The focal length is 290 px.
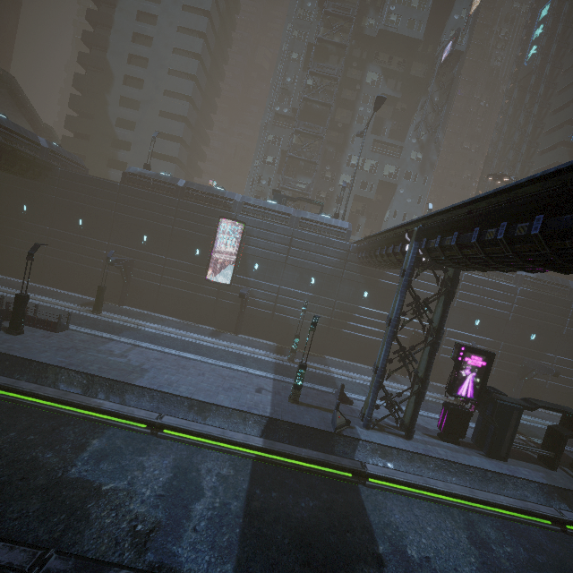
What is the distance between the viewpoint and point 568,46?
43.0m

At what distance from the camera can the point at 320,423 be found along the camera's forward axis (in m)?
16.1

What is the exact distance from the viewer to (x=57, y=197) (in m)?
28.8

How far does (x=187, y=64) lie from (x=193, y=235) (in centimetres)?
2999

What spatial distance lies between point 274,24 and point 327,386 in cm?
9180

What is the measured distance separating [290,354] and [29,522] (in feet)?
60.7

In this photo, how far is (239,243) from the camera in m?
28.7

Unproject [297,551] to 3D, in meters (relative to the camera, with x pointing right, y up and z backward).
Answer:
(0.37, -8.83, -9.53)

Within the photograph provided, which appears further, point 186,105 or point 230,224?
point 186,105

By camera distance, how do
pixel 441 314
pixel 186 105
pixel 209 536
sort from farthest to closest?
pixel 186 105
pixel 441 314
pixel 209 536

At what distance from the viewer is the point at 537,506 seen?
14102 millimetres

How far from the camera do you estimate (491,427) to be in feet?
57.0

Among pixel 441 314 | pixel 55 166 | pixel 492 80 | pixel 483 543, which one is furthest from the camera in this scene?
pixel 492 80

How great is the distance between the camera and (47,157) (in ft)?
89.6

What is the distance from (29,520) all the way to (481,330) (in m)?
35.6

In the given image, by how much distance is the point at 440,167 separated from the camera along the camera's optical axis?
220 feet

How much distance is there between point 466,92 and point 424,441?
80034 mm

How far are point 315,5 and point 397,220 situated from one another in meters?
32.6

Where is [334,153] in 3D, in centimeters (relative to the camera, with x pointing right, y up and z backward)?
(712, 1975, -4256)

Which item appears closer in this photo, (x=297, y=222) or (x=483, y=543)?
(x=483, y=543)

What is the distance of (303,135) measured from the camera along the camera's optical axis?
40812 millimetres

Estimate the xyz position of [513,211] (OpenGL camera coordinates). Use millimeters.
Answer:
(7241, 2385, -9141)

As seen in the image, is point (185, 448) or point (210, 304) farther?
point (210, 304)
